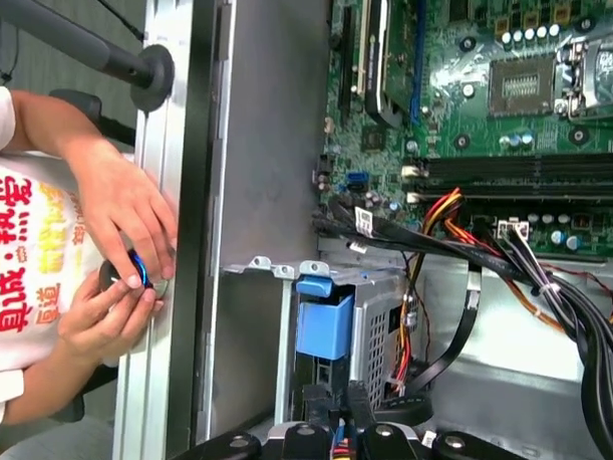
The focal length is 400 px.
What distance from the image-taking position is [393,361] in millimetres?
257

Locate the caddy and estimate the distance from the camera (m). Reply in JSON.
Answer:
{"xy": [324, 324], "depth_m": 0.198}

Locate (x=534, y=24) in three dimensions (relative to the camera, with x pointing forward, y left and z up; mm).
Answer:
(275, -159, 143)

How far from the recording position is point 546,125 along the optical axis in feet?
0.897

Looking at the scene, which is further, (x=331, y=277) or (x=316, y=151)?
(x=316, y=151)

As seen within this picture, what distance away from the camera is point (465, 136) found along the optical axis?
29.9 centimetres

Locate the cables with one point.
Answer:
[463, 324]

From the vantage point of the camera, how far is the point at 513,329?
29.4cm

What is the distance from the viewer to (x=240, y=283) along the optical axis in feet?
0.905

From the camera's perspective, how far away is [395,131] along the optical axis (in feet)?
1.074

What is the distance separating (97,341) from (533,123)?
46.0 cm

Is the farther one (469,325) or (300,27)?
(300,27)

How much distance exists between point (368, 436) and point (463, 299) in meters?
0.233

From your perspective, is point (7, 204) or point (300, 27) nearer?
point (300, 27)

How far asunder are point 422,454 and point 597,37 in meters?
0.288

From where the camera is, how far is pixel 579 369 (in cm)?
27.2

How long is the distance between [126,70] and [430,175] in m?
0.372

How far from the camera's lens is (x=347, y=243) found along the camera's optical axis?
0.352 meters

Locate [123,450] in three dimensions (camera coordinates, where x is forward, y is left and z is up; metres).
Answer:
(0.508, 0.236, -0.285)
